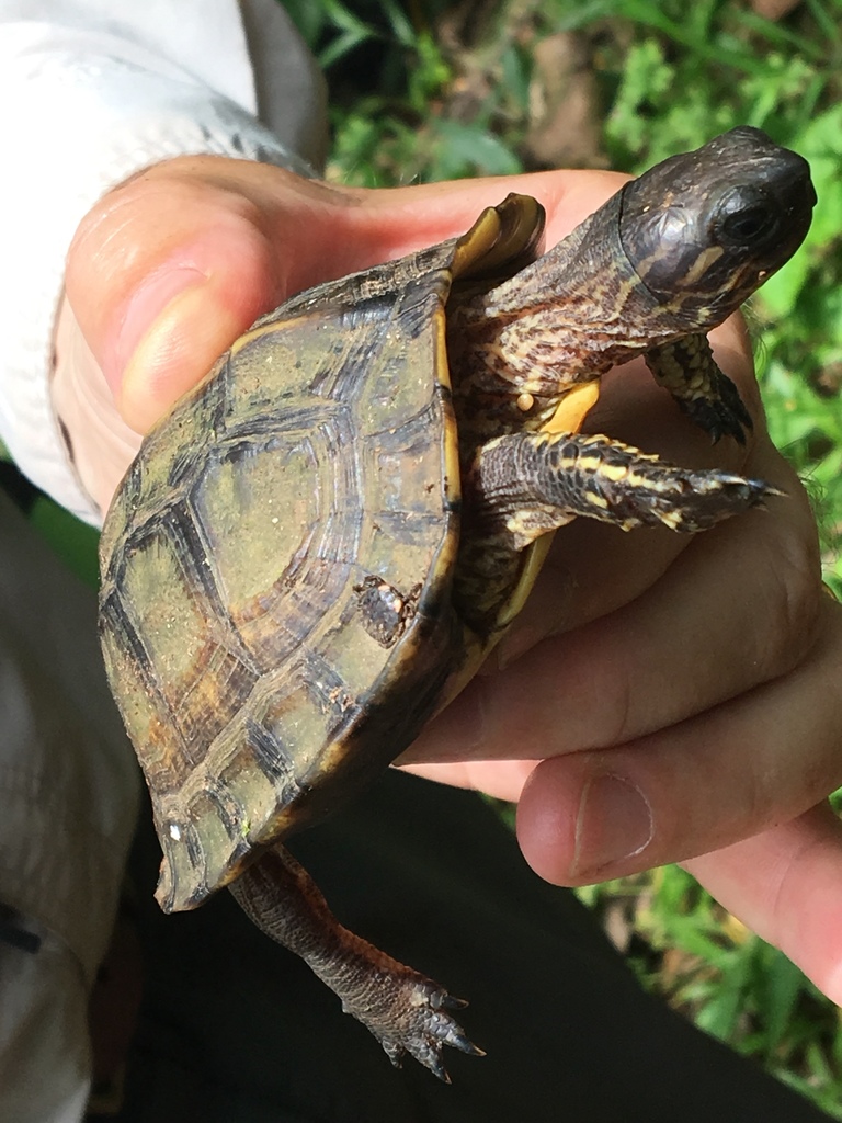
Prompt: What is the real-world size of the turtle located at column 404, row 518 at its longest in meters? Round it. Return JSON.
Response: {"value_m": 0.13}

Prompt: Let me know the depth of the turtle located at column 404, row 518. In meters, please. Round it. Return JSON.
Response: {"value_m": 0.19}

